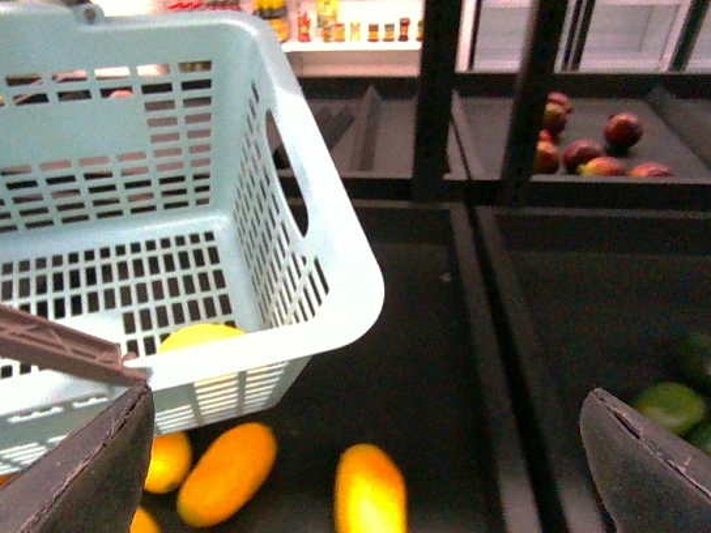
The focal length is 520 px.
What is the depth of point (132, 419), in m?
0.088
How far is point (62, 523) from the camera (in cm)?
7.0
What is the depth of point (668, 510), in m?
0.078
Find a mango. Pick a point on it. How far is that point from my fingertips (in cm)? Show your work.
Where the fingertips would meet: at (365, 405), depth ≈ 10.0 cm
Mango: at (370, 511), depth ≈ 42.5 cm
Forward = object depth - fingertip depth = 42.5 - 10.0 = 32.5 cm
Right of the fingertips ≈ 3.0 cm
Down from the fingertips ≈ 16.0 cm
Total distance = √(forward² + right² + down²) = √(32.5² + 3.0² + 16.0²) = 36.3 cm
